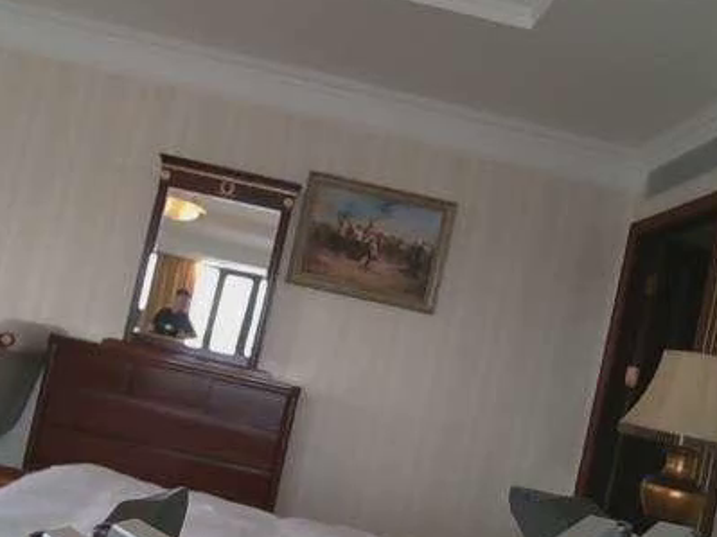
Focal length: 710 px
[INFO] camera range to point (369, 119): 380 cm
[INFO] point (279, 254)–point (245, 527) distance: 228 cm
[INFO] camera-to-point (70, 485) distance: 141 cm
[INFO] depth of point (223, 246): 361 cm
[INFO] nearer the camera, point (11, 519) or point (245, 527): point (11, 519)
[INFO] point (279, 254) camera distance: 364 cm
